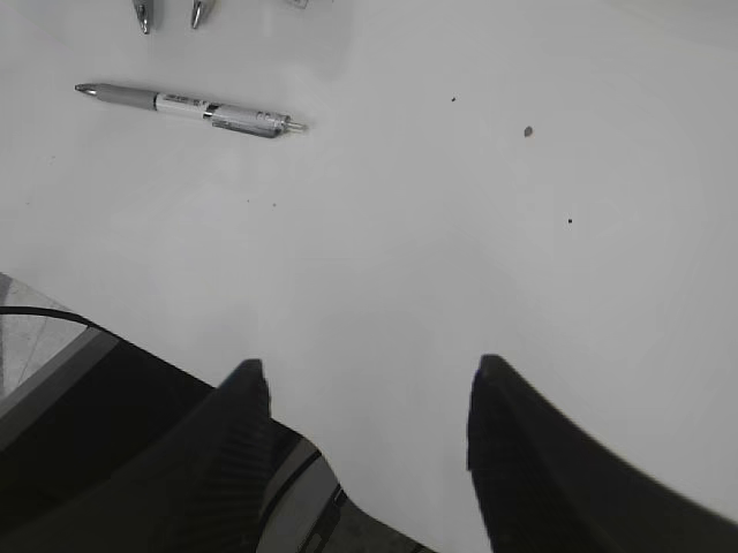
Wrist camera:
How far apart are the fingertips and the grey pen located at (242,120), in cm? Reply in plain English. Answer: approx 27.5 centimetres
